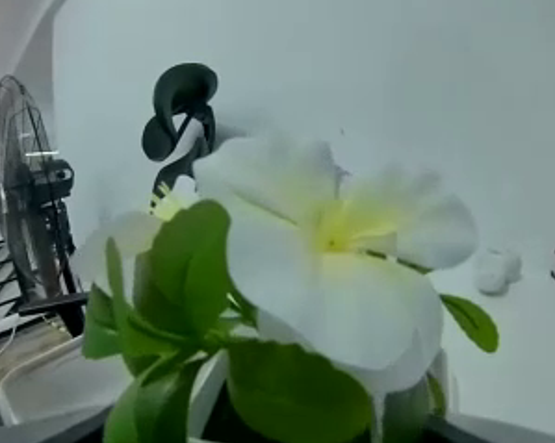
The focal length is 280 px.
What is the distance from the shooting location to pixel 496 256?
35.1 cm

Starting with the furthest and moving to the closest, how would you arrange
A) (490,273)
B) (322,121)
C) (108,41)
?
1. (108,41)
2. (322,121)
3. (490,273)

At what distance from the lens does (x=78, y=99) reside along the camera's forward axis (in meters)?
1.130

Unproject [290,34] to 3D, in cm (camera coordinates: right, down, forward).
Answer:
(3.1, -41.8, 58.1)

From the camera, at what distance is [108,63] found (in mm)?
961

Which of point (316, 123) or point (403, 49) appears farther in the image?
point (316, 123)

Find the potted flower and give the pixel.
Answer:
(294, 341)

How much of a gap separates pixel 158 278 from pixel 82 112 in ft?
4.783

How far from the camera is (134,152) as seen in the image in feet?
3.050

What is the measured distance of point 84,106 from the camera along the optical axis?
43.41 inches

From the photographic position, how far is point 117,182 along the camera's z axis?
1018mm

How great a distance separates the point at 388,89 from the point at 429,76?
0.253 ft

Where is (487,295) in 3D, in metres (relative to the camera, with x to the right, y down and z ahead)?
(0.281, 0.090, 0.318)

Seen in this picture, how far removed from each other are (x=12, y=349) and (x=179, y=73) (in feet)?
7.503

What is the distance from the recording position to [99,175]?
43.18 inches

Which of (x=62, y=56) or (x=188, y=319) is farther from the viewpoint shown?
(x=62, y=56)

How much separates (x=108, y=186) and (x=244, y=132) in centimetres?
72.6

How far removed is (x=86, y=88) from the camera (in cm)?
107.7
